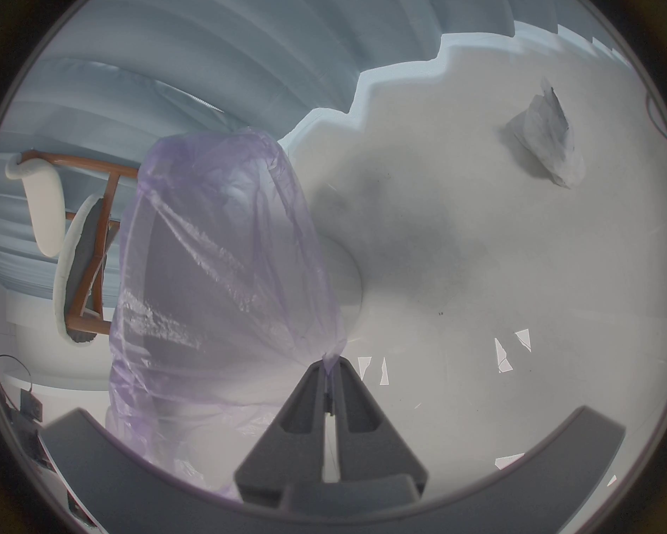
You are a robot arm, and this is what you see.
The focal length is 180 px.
Q1. Does the surface at [380, 255] sit beyond the 0.1 meters mark from the camera? Return a boolean.
A1. true

Q2. I need to know: is the surface at [371, 192] nearer the camera than the surface at [409, 252] is? Return a boolean.
A2. false

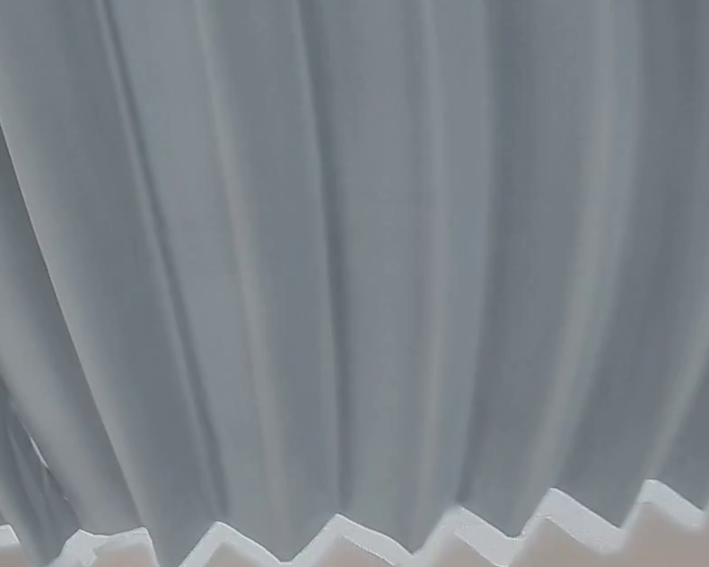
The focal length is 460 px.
Q3. Does the surface at [29, 408] sit beyond the 0.2 meters mark from the camera? Return a boolean.
A3. true

Q4. I need to know: is the surface at [264, 307] nearer the camera than the surface at [267, 20] is? Return a boolean.
A4. false

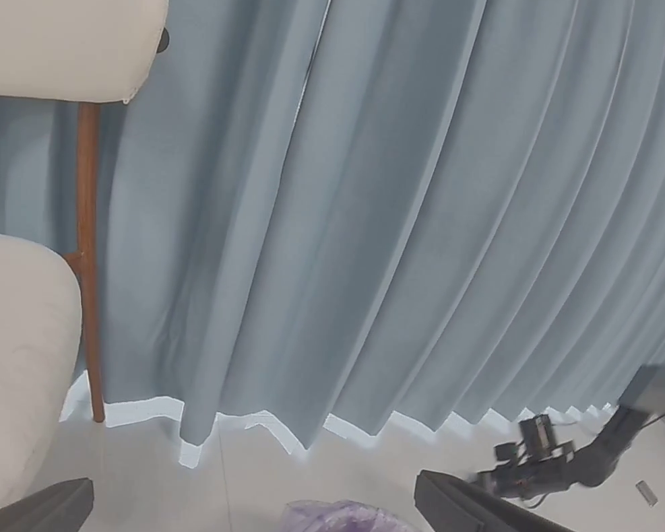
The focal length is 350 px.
Q5. Does the surface at [314, 473] sit beyond the 1 meter mark from the camera? Return a boolean.
A5. false

Q6. I need to know: is the surface at [438, 402] nearer the camera than the surface at [496, 403] is? Return a boolean.
A6. true

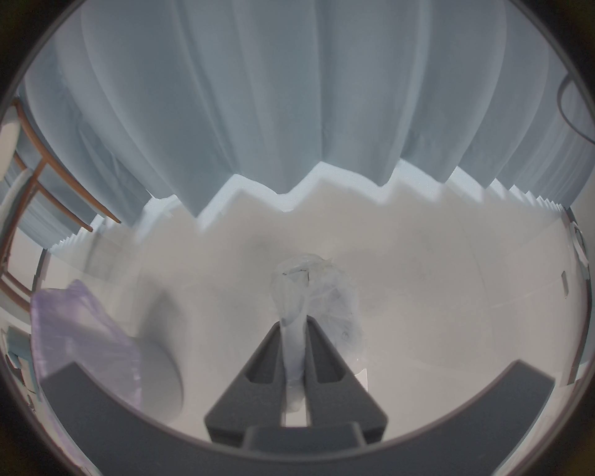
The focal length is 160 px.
Q7. Does the surface at [183, 279] sit beyond the 0.4 meters mark from the camera? Return a boolean.
A7. false

